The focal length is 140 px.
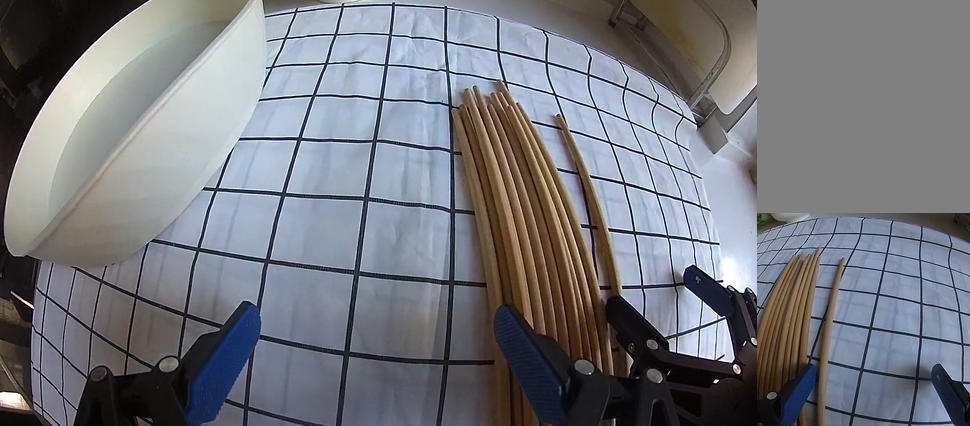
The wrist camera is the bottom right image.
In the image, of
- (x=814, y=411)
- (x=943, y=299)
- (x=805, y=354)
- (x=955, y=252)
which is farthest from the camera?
(x=955, y=252)

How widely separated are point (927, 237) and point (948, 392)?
0.639 ft

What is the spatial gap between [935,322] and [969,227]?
12.42 inches

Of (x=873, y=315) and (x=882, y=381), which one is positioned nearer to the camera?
(x=882, y=381)

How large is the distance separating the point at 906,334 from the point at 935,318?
0.035 metres

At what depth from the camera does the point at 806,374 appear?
0.090 m

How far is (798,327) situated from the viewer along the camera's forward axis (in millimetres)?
126

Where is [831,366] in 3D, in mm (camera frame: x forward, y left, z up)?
(111, 26, -38)

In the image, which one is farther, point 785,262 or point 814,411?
point 785,262

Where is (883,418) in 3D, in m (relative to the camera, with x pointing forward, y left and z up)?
(0.089, -0.013, -0.074)

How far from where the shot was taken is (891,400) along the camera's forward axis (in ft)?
0.314

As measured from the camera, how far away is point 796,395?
0.073 metres

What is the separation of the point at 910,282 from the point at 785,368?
0.494 feet

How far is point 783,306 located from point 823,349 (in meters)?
0.068

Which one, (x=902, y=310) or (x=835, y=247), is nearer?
(x=902, y=310)

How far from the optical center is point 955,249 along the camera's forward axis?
0.158m

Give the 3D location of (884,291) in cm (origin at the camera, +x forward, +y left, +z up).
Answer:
(14.5, -2.1, 2.9)

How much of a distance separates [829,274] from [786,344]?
9.1 cm

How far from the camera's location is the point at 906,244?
181mm

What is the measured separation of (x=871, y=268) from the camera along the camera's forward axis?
0.162 metres

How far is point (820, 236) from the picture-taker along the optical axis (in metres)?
0.202

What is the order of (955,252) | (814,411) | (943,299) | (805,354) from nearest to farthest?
(814,411)
(805,354)
(943,299)
(955,252)

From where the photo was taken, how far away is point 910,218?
0.257 meters
